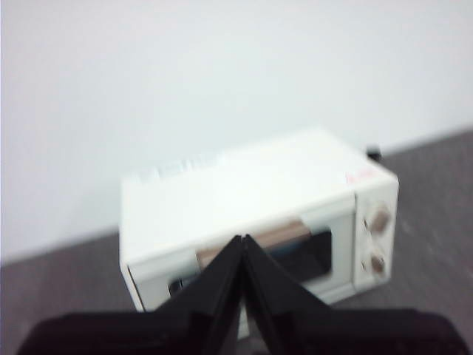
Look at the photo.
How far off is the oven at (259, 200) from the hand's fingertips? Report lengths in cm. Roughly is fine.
Approximately 31 cm

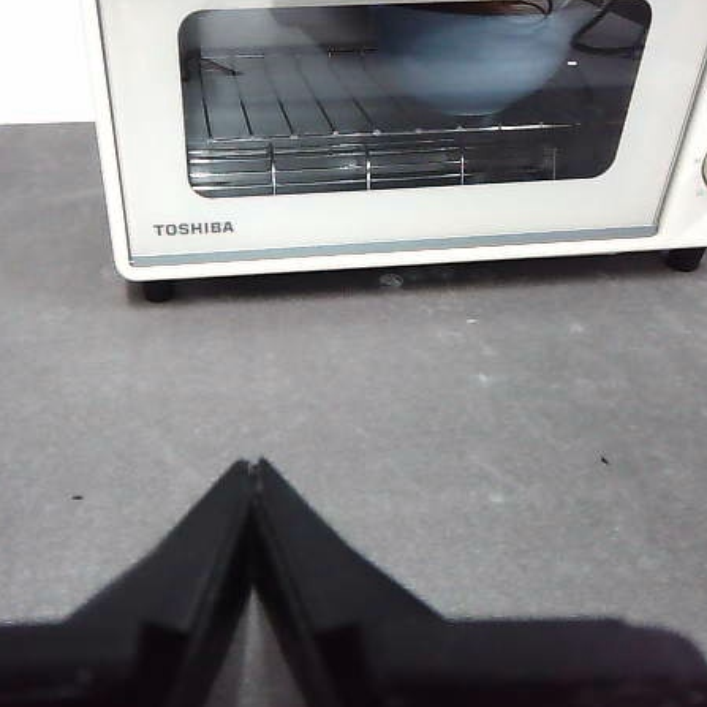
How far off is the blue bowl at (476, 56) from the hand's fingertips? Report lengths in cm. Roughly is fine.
Approximately 28 cm

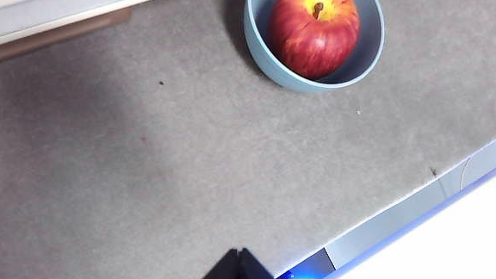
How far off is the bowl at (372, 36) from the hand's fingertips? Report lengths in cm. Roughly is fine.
Approximately 27 cm

